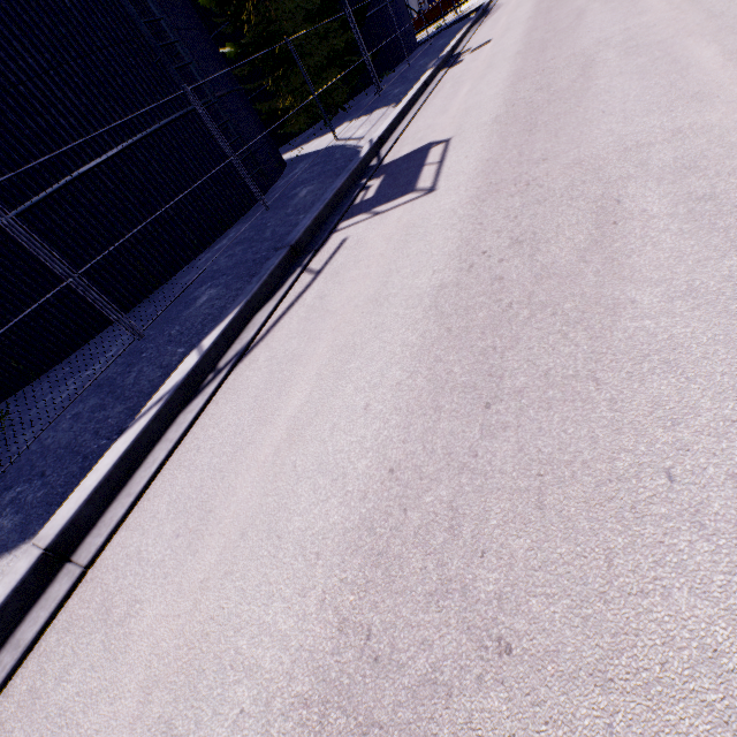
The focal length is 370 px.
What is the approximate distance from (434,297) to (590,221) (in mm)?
1472

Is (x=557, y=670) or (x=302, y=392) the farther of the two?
(x=302, y=392)

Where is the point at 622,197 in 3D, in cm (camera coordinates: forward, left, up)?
(324, -224, 151)

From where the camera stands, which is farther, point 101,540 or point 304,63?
point 304,63

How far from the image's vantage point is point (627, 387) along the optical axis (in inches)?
80.6

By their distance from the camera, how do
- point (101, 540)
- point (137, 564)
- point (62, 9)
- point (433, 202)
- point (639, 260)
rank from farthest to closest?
point (62, 9) → point (433, 202) → point (101, 540) → point (137, 564) → point (639, 260)

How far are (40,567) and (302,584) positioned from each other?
110 inches

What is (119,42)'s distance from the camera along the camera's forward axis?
9133 millimetres

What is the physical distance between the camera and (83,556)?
3291mm

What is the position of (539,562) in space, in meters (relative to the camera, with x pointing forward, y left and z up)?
(1.68, -0.78, -0.89)

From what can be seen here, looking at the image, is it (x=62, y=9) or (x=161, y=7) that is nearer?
(x=62, y=9)

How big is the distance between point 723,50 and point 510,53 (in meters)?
7.37

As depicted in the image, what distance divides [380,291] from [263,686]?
3.46m

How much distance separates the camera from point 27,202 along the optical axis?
827 centimetres

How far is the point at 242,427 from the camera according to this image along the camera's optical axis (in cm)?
362

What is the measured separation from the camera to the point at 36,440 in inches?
241

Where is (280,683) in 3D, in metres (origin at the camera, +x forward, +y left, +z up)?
(1.86, 0.44, -1.59)

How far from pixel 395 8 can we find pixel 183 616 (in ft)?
106

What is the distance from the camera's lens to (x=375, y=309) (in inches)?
156

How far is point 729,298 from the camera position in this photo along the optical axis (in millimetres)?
2117

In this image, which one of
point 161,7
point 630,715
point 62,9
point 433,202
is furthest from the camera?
point 161,7

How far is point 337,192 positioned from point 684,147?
5.68 m

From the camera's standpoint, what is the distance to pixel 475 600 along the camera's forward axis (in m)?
1.70
